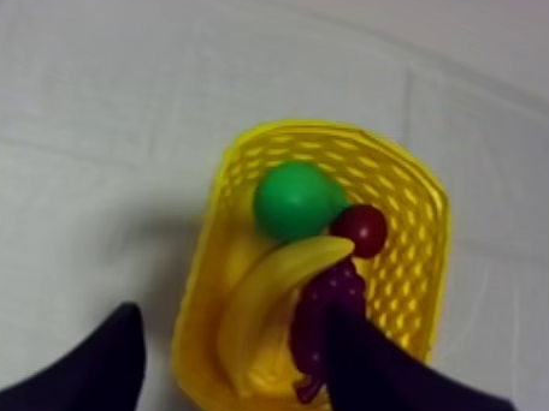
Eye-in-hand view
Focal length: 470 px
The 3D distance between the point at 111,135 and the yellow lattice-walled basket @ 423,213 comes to 26.8cm.
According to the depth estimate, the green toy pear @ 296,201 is 35.0cm from the camera.
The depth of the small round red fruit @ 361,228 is 36.9cm.
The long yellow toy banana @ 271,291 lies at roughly 34.4cm from the camera.
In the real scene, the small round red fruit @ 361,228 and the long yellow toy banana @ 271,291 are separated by 8.8cm, point to point.
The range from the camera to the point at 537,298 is 44.3cm.
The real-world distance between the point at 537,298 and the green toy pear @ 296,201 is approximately 30.3cm.
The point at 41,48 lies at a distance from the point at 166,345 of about 29.8cm.
